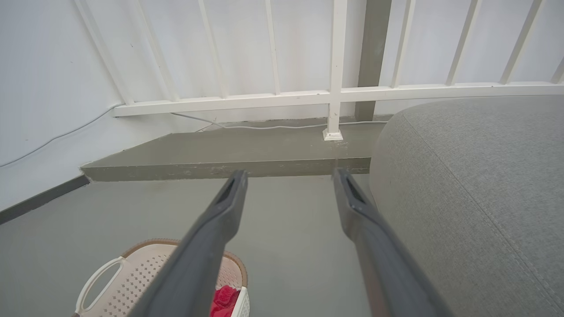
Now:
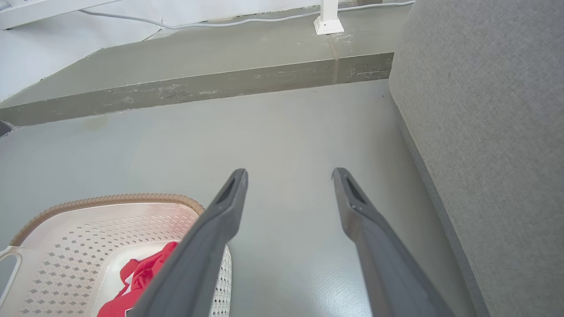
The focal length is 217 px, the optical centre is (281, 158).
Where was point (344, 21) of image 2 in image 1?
[344, 132]
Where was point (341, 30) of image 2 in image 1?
[341, 138]
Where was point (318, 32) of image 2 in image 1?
[325, 139]
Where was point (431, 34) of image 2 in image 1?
[383, 157]
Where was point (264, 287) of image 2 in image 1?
out of view
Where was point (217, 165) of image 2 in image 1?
[247, 225]
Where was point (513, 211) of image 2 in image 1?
[416, 253]
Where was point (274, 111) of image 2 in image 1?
[291, 190]
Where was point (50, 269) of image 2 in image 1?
[131, 279]
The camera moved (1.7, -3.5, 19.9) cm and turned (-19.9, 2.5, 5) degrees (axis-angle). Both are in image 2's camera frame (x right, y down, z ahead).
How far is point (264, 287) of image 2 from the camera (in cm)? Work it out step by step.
Match in image 1: out of view, so can't triangulate
Estimated depth ≈ 32.0 cm
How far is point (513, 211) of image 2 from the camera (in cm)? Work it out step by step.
Match in image 1: (416, 253)
Lens distortion: too large to triangulate
Estimated depth ≈ 15.9 cm
